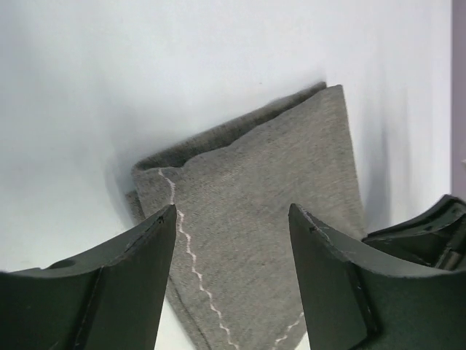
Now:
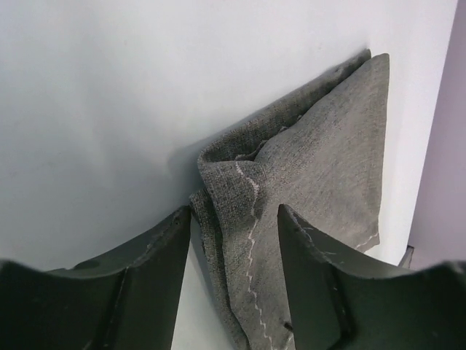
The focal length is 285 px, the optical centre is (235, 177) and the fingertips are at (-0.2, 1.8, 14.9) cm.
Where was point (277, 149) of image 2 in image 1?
[199, 159]
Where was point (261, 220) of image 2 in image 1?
[190, 217]
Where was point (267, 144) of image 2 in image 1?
[194, 157]
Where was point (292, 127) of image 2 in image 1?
[227, 146]
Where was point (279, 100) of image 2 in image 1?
[218, 125]
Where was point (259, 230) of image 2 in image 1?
[191, 225]
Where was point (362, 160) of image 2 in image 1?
[333, 181]
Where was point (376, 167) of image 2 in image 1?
[350, 188]
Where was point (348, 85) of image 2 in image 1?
[291, 111]
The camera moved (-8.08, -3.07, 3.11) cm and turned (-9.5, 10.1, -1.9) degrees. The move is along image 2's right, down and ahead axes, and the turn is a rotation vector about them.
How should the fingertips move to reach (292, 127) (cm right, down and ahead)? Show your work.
Match in image 1: (227, 146)
Lens distortion: small
Corrected for the turn = (227, 146) rotated by (9.5, -10.1, 1.9) degrees = (177, 94)
Disparity in x = 177 - 292 = -115 px
Pixels from centre = 177 - 235 = -58 px
Depth = (focal length × move right - pixels from centre × move ahead) / disparity = (285 × (-8.08) - (-58) × 3.11) / (-115) = (-2302.8 - (-180.38)) / (-115) = -2122.42 / (-115) = 18.5 cm
Right of the camera = (x - centre x) × depth / focal length = (292 - 235) × 18.5 / 285 = 3.7 cm
Down from the camera = (y - centre y) × depth / focal length = (127 - 177) × 18.5 / 285 = -3.2 cm
Offset = (right, down, depth) - fingertips = (3.7, -3.2, 18.5) - (-0.2, 1.8, 14.9) = (3.9, -5.0, 3.6) cm
Would the fingertips close on that exact spot? no
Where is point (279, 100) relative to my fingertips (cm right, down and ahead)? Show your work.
Match in image 1: (218, 125)
Lens distortion: small
Corrected for the turn = (218, 125) rotated by (9.5, -10.1, 1.9) degrees = (167, 70)
Disparity in x = 167 - 279 = -112 px
Pixels from centre = 167 - 235 = -68 px
Depth = (focal length × move right - pixels from centre × move ahead) / disparity = (285 × (-8.08) - (-68) × 3.11) / (-112) = (-2302.8 - (-211.48)) / (-112) = -2091.32 / (-112) = 18.7 cm
Right of the camera = (x - centre x) × depth / focal length = (279 - 235) × 18.7 / 285 = 2.9 cm
Down from the camera = (y - centre y) × depth / focal length = (100 - 177) × 18.7 / 285 = -5.1 cm
Offset = (right, down, depth) - fingertips = (2.9, -5.1, 18.7) - (-0.2, 1.8, 14.9) = (3.1, -6.9, 3.8) cm
Would the fingertips close on that exact spot? no
